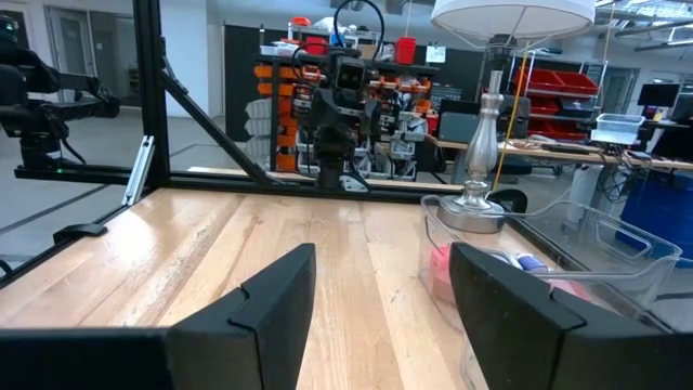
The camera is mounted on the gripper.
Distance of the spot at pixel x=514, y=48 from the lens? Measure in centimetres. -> That's 59.4 cm.
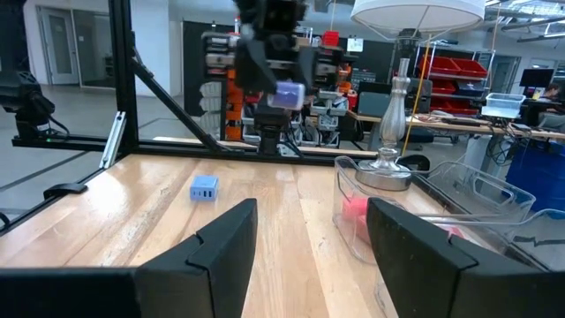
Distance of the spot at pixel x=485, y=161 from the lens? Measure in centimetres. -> That's 279.0 cm.
